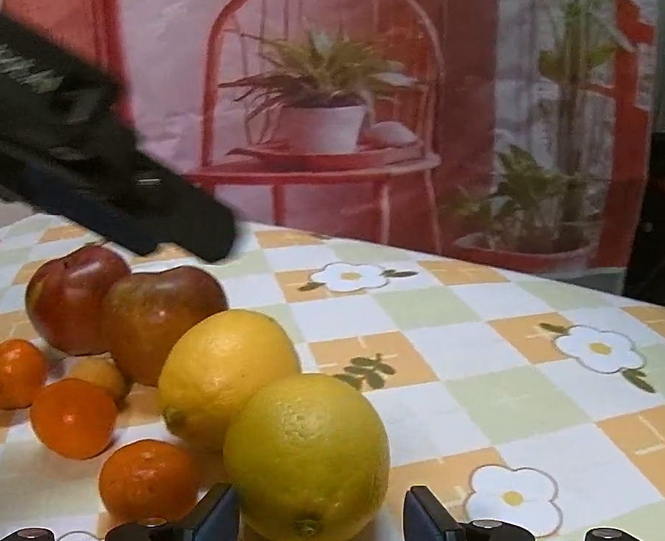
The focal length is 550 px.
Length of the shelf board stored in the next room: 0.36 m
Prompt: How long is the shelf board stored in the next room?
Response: 0.36 m

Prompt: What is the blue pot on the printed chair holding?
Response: The pot is white; it holds a leafy plant.

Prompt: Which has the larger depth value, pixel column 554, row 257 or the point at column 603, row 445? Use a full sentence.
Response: Comparing how far pixel column 554, row 257 and the point at column 603, row 445 are from the camera, the farther is pixel column 554, row 257.

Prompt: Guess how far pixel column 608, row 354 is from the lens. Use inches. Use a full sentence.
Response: By my estimate, pixel column 608, row 354 is 11 inches from the camera.

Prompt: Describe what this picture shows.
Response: Lemons, apples and small orange citrus fruits sit on a checked, flowered tablecloth near dark gripper parts, with a printed backdrop of a red chair and potted plants behind.

